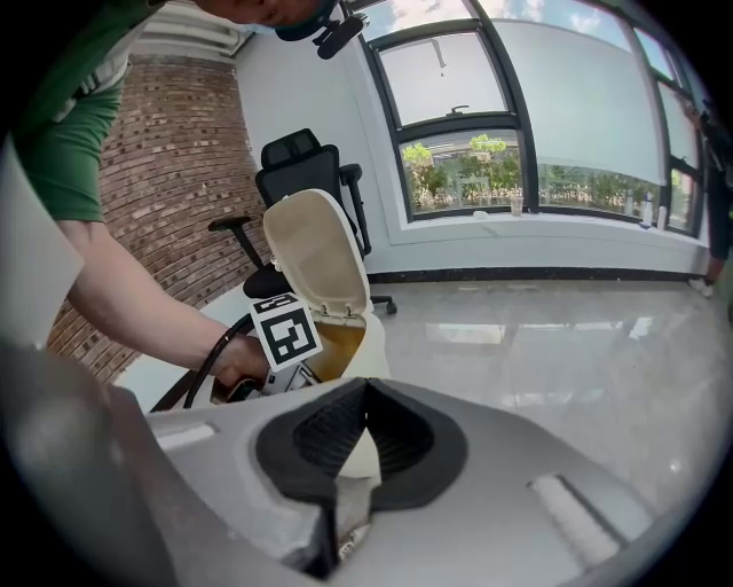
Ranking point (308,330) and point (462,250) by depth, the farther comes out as point (462,250).
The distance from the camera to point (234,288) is 108.1cm.
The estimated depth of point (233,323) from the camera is 105.7cm.
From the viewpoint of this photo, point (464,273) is 103.0cm away.
